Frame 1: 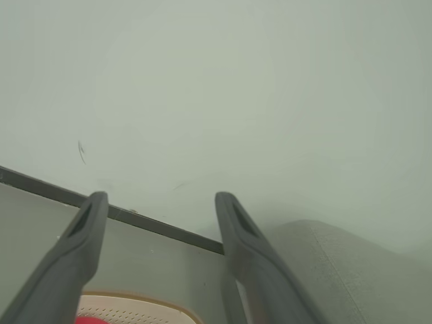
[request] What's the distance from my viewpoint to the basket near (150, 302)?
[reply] 43.7 cm
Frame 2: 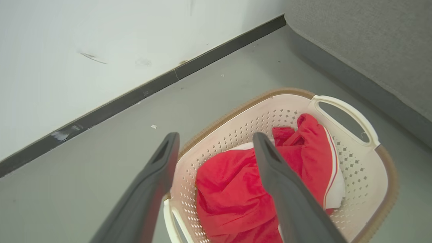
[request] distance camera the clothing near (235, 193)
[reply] 28.4 cm
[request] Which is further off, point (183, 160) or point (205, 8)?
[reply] Point (205, 8)
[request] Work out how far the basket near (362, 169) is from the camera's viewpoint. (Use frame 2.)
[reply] 27.7 cm
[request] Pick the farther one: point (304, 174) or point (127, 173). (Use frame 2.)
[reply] Point (127, 173)
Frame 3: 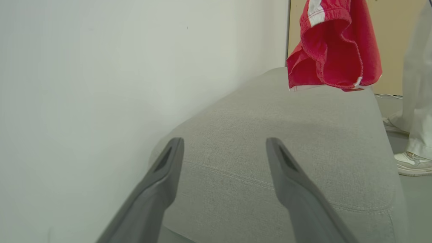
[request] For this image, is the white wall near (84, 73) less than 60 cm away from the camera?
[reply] Yep
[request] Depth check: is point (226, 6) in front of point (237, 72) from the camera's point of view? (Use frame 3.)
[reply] Yep
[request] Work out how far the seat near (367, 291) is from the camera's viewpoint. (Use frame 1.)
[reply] 52.5 cm
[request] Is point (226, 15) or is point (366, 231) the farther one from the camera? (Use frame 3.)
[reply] Point (226, 15)
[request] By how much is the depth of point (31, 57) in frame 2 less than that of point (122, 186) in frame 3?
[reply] 28.6 cm
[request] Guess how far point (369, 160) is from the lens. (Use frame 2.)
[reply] 26.2 cm
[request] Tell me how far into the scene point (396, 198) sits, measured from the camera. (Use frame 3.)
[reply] 30.7 cm
